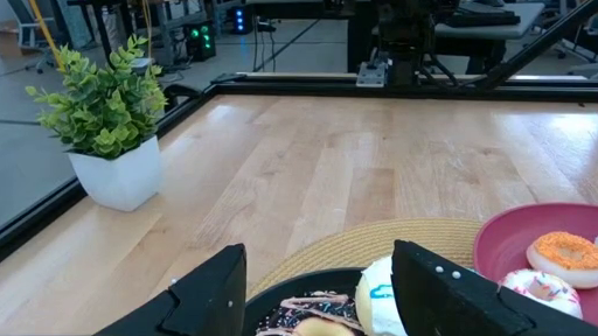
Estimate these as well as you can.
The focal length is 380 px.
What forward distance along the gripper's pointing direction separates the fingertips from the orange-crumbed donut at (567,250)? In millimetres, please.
153

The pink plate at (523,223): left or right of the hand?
right

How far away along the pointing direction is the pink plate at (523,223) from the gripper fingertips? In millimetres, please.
204

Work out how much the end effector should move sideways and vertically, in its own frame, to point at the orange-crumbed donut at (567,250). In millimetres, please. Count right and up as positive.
[205, -86]

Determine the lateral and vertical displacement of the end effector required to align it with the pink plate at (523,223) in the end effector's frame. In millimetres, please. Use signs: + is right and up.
[203, -88]

